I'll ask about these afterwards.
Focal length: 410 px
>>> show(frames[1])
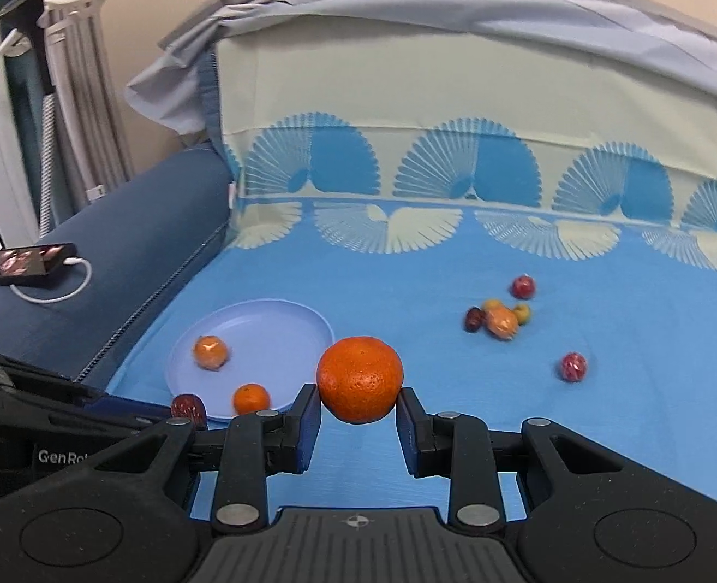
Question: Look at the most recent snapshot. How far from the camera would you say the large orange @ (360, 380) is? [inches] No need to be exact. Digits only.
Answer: 5

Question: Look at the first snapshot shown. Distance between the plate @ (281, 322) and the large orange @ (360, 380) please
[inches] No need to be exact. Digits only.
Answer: 16

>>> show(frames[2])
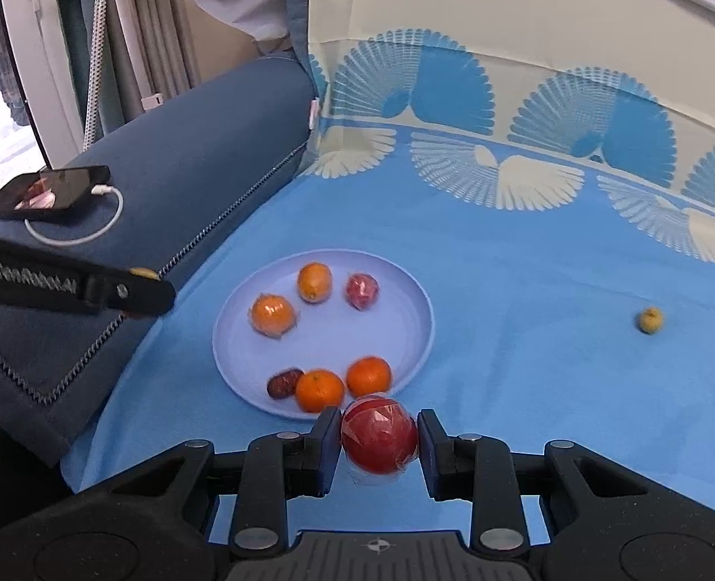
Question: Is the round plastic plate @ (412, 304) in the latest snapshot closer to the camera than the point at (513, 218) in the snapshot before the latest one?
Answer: Yes

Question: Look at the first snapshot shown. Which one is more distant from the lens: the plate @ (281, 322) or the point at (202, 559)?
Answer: plate @ (281, 322)

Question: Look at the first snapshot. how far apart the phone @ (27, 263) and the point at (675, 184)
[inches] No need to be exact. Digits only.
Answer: 43

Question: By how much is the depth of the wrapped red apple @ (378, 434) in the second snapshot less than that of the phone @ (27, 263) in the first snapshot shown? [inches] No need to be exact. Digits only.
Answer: 10

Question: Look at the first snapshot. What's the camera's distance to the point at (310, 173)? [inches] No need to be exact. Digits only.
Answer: 30

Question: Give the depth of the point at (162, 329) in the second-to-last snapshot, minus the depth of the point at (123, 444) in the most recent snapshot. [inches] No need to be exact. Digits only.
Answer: 8

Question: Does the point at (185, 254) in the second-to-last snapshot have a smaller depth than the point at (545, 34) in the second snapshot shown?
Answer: No

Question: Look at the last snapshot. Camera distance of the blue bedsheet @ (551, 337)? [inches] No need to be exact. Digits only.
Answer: 14

